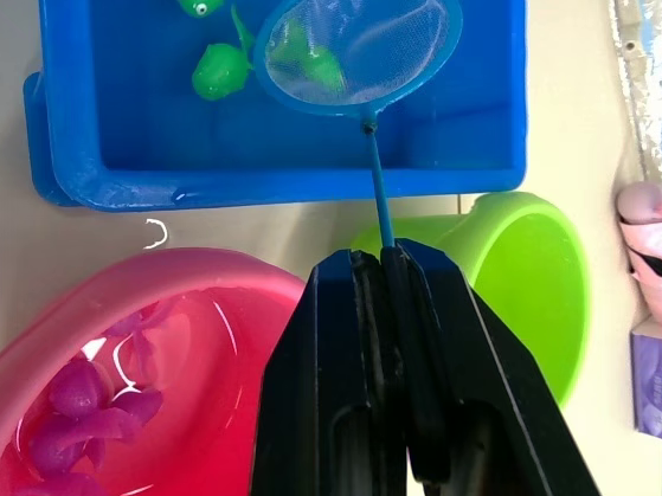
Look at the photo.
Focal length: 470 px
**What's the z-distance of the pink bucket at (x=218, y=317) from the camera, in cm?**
About 19.5 cm.

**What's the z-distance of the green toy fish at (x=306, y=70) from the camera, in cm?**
About 17.0 cm.

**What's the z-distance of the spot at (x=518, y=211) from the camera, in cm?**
About 20.2 cm.

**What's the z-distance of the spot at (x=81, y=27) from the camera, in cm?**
About 11.3 cm.

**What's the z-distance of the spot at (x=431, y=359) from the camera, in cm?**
About 6.2 cm.

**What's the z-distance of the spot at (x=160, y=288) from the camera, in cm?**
About 12.0 cm.

